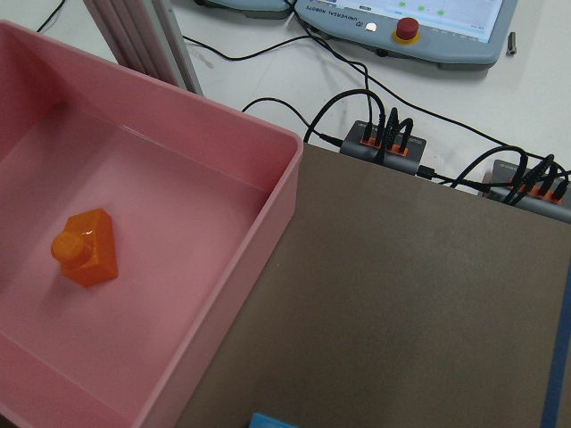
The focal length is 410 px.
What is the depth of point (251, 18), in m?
0.657
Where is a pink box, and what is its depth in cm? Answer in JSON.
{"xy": [193, 177], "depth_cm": 40.4}
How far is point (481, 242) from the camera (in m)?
0.361
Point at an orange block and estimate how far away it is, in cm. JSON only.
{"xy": [84, 249], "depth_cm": 32.0}
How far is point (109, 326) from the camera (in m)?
0.347
